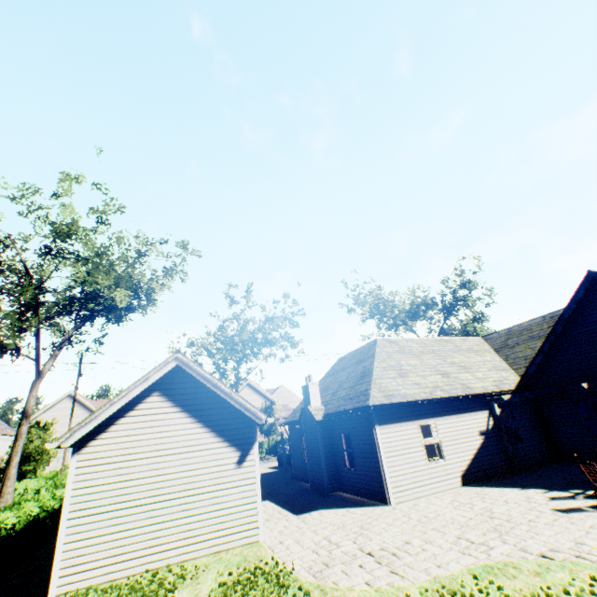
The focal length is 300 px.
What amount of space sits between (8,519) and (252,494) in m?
7.93

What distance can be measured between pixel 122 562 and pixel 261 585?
13.7 feet

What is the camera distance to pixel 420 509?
9.91 m

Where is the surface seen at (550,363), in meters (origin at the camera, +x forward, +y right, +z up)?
(15.02, 12.69, -3.26)

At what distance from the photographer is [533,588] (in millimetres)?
5051

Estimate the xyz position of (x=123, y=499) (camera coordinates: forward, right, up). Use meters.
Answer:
(8.25, -4.83, -5.56)

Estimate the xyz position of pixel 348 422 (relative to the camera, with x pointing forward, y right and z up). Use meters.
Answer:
(13.70, 2.29, -5.67)

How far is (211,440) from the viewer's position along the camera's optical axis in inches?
378

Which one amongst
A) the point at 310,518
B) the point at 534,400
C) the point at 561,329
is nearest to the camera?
the point at 310,518

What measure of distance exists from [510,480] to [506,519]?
16.3 ft

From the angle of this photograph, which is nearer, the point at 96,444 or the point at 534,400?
the point at 96,444

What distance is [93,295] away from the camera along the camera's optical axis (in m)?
25.5

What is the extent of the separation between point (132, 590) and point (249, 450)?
412cm

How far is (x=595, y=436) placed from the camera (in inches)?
525

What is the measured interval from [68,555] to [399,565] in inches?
315

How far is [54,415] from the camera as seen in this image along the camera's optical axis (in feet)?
147

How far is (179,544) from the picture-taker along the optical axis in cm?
829

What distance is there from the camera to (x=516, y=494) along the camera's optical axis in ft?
33.3

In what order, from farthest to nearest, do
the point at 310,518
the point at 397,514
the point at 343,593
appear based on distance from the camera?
1. the point at 310,518
2. the point at 397,514
3. the point at 343,593

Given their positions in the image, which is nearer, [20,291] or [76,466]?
[76,466]

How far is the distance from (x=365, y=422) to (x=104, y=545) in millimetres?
9261

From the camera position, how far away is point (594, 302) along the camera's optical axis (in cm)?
1354

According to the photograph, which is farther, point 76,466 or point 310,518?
point 310,518
